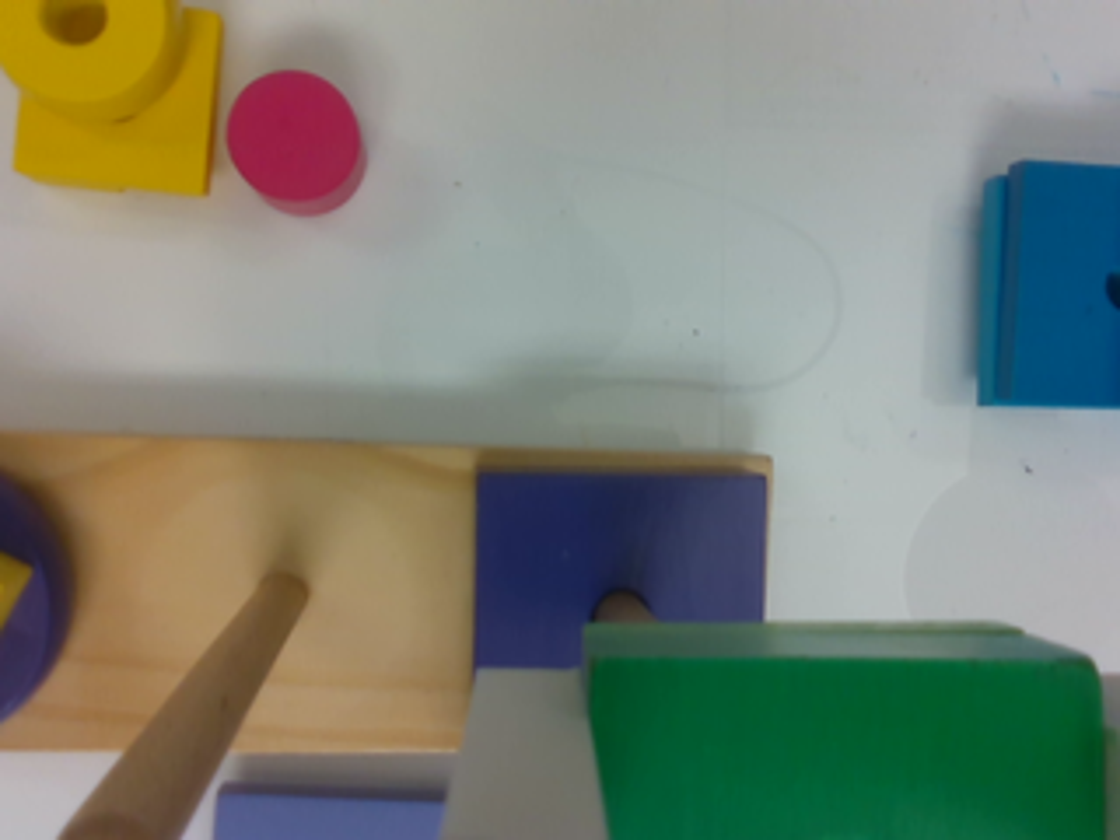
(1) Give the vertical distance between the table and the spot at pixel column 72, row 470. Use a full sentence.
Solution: Relative to the table, the height of the spot at pixel column 72, row 470 is 0.020 m.
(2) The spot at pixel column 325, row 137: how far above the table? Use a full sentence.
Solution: Relative to the table, the height of the spot at pixel column 325, row 137 is 0.024 m.
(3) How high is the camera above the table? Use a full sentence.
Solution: The camera is 0.321 m above the table.
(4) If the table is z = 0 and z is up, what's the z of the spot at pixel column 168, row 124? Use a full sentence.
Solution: Measured up from the table, the spot at pixel column 168, row 124 is at 0.018 m.
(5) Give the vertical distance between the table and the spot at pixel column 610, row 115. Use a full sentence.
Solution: Measured up from the table, the spot at pixel column 610, row 115 is at 0.000 m.
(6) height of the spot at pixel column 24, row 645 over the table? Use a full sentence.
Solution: The spot at pixel column 24, row 645 is 0.036 m above the table.
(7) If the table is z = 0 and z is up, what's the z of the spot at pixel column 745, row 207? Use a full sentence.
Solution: The spot at pixel column 745, row 207 is 0.000 m above the table.
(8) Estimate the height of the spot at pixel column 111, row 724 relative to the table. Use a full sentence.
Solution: The spot at pixel column 111, row 724 is 0.019 m above the table.
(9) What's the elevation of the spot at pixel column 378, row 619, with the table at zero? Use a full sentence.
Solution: Relative to the table, the height of the spot at pixel column 378, row 619 is 0.020 m.
